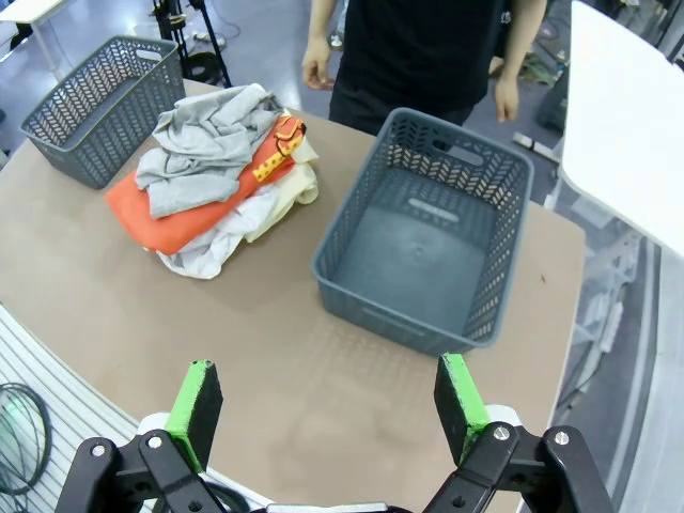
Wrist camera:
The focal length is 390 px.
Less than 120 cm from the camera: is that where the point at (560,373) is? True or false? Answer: true
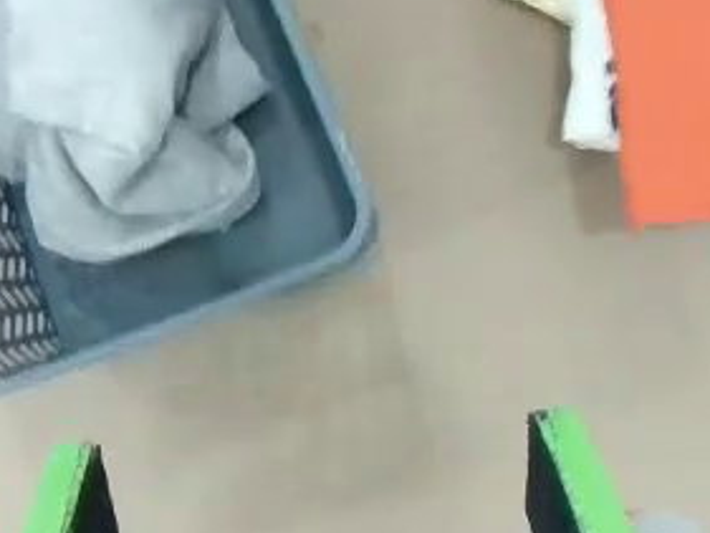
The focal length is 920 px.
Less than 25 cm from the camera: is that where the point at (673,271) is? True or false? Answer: false
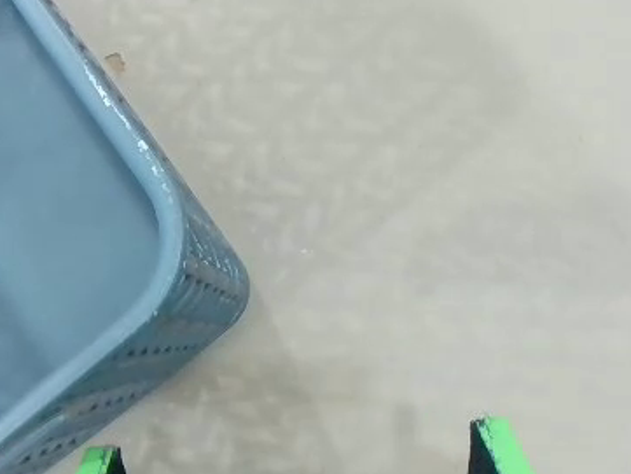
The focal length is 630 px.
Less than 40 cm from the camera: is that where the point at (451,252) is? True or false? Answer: true
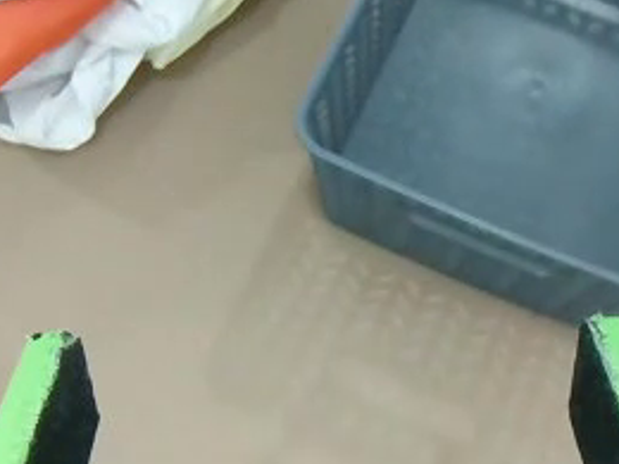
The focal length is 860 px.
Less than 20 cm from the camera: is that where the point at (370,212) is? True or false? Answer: false
